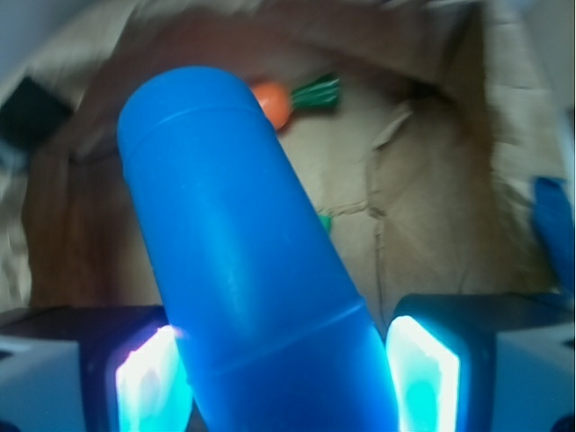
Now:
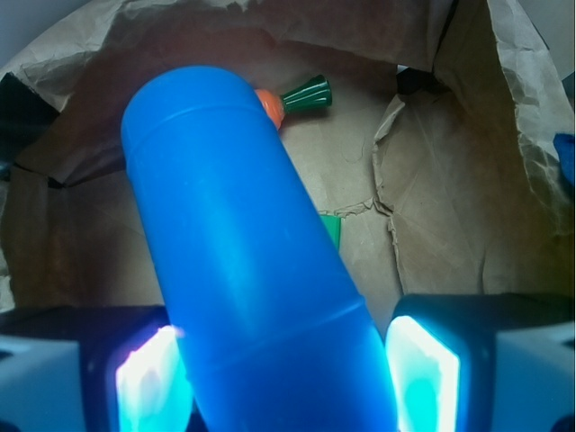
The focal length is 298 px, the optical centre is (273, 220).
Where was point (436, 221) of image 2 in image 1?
[426, 229]
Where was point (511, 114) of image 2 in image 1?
[495, 150]
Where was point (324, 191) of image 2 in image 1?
[322, 187]
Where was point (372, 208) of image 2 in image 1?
[364, 210]
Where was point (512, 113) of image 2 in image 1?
[495, 149]
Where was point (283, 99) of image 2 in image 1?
[292, 94]
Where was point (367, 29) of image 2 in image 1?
[376, 38]
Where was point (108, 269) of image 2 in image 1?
[118, 238]
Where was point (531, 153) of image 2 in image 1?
[506, 191]
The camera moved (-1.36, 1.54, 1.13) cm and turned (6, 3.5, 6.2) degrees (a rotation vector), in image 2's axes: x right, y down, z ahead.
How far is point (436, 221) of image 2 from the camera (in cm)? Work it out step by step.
Same point in image 1: (426, 229)
Lens distortion: small
Corrected for the turn = (426, 229) rotated by (-6, -3.5, -6.2) degrees = (406, 244)
Parallax in x = 406 − 436 = -30 px
Pixels from centre = 406 − 273 = 133 px
Depth = (focal length × move right − pixels from centre × move ahead) / parallax = (298 × (-1.36) − 133 × 1.13) / (-30) = (-405.28 − 150.29) / (-30) = -555.57 / (-30) = 18.5 cm
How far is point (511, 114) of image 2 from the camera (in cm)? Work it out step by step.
Same point in image 1: (495, 150)
Lens distortion: too large to triangulate
Depth by eye ≈ 10.0 cm
